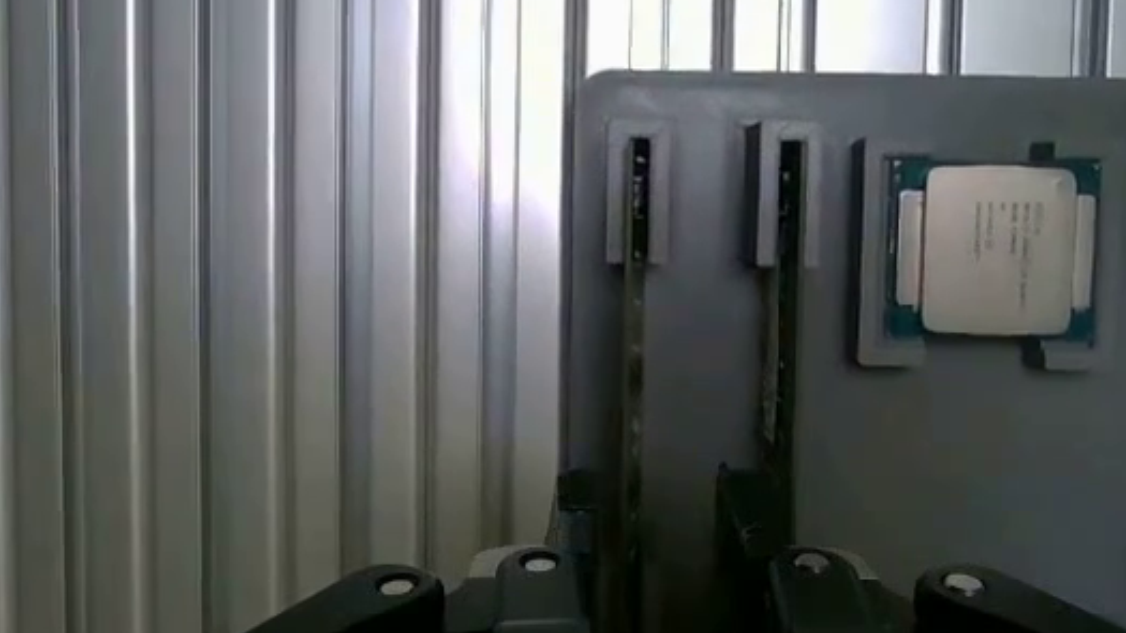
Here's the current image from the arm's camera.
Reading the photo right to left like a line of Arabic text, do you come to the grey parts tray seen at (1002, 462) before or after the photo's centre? before
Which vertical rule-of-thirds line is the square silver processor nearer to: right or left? right
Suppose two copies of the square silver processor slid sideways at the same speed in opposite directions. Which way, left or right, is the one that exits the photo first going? right
